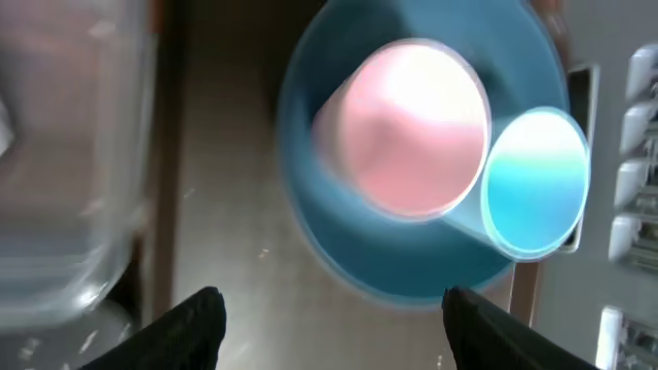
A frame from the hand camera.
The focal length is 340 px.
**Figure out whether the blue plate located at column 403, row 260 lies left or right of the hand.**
Hmm, right.

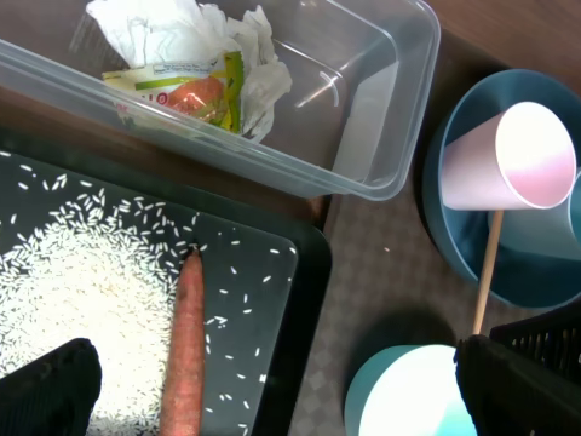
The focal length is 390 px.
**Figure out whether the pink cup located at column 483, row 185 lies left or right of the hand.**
Hmm, right.

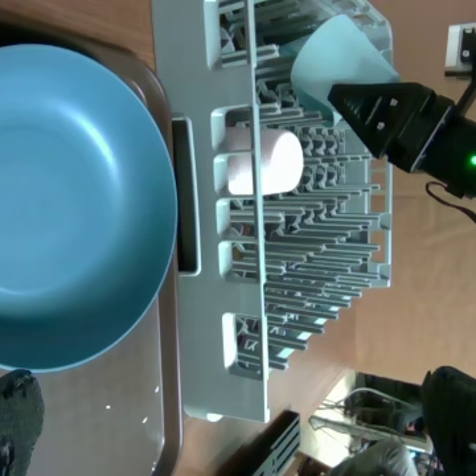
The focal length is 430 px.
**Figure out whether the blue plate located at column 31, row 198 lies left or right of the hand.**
Hmm, left.

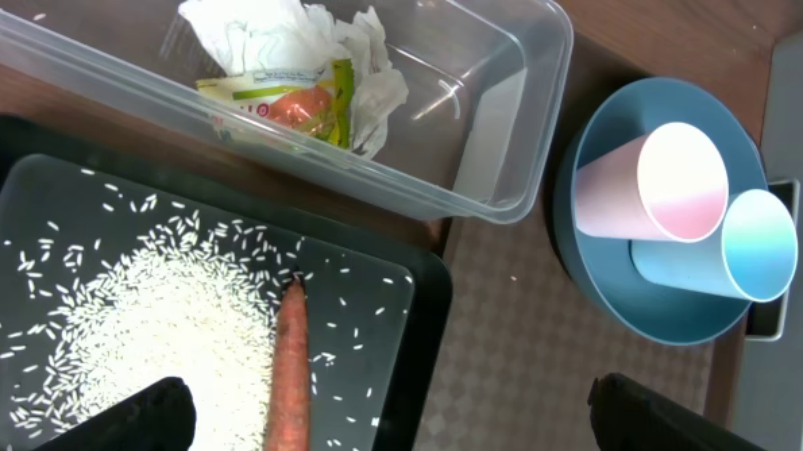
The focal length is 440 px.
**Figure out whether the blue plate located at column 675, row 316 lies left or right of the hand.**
Hmm, right.

